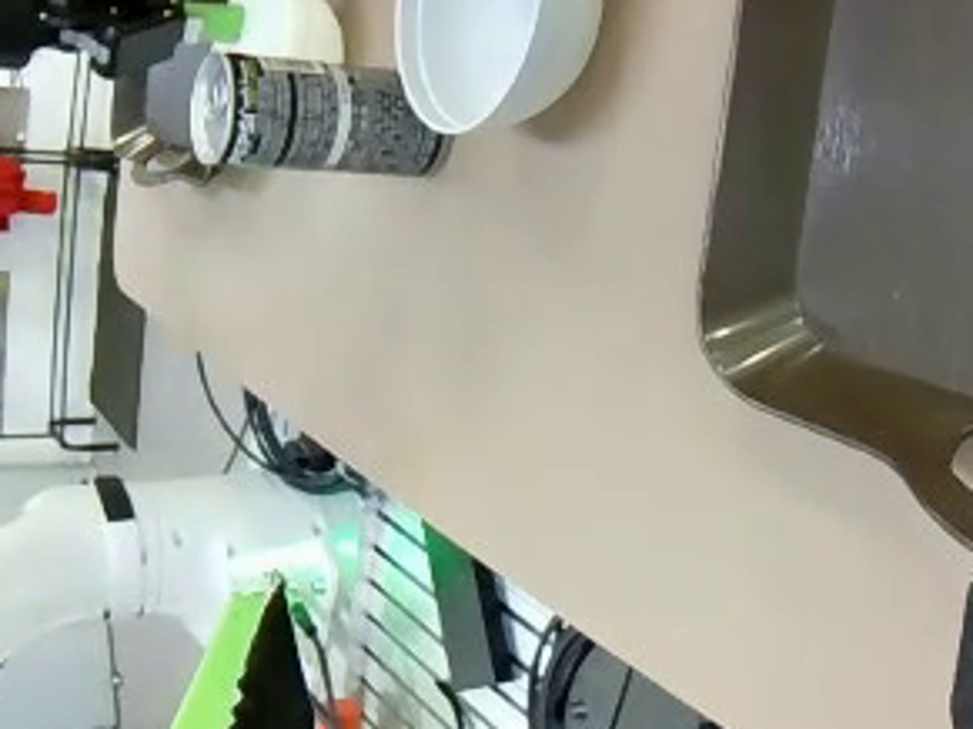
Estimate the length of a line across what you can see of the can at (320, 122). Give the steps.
Real size ~ 4.7 cm
Endpoints: (318, 168), (323, 64)
Size in pixels = sqrt((323 - 318)**2 + (168 - 64)**2) = 104 px
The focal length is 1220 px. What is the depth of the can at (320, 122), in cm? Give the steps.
Depth = focal length * real size / size in pixels = 1220 * 4.7 / 104 = 55.1 cm
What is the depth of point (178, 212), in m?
0.925
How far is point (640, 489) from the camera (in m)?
0.460
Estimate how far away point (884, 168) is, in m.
0.365
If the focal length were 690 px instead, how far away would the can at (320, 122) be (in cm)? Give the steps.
Depth = focal length * real size / size in pixels = 690 * 4.7 / 104 = 31.2 cm
